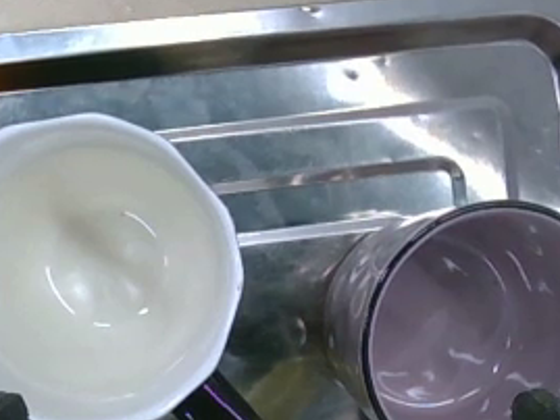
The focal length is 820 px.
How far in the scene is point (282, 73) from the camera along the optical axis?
33.5 cm

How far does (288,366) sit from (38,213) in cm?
13.8

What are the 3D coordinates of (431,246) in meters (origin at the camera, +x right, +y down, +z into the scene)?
(0.061, 0.015, 0.331)

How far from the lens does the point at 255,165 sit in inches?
13.11

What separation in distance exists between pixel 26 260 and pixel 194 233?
0.050 metres

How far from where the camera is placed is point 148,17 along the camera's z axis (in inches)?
12.98

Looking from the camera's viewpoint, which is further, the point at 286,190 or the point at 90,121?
the point at 286,190

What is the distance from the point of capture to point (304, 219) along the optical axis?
33.5 centimetres

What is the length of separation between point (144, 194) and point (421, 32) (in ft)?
0.511

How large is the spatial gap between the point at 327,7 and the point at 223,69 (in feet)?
0.155

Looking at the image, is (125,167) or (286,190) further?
(286,190)

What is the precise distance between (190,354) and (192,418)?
19 mm

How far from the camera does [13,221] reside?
226 mm

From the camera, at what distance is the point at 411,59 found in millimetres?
342

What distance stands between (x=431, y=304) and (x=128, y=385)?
0.150 metres

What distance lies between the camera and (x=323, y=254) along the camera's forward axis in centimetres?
33.5

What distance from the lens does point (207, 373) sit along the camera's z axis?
214 mm

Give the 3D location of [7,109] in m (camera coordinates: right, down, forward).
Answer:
(-0.105, -0.038, 0.321)

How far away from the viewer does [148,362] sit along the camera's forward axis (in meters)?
0.234

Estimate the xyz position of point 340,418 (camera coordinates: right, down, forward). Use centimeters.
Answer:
(2.5, 8.7, 33.5)
